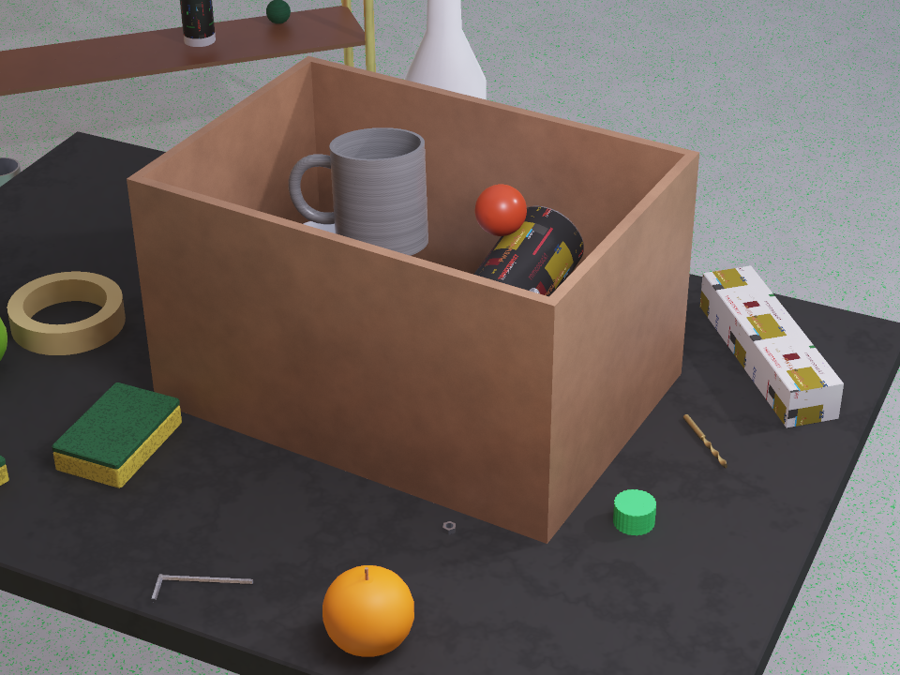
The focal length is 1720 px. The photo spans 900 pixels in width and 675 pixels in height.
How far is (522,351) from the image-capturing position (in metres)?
1.246

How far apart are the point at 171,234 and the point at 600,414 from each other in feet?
1.214

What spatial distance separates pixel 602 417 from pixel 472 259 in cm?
26.0

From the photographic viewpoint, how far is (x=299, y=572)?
4.294 feet

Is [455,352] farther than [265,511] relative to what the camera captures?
No

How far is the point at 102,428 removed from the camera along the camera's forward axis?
141.6 centimetres

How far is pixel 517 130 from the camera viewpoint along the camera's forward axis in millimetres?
1466

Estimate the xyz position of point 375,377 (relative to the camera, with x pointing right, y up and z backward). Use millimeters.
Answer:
(-58, -31, -1337)

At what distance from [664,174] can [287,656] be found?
49.8cm

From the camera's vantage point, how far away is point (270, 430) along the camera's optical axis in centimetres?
143.2

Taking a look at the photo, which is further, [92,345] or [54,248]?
[54,248]

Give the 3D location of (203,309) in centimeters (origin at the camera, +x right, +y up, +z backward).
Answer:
(-20.0, 2.2, -139.8)

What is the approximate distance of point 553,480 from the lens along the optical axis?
1306 millimetres

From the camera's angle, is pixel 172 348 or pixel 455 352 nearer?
pixel 455 352

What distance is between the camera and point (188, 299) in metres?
1.401

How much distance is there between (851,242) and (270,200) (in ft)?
5.288

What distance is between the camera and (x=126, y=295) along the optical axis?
1.631 m
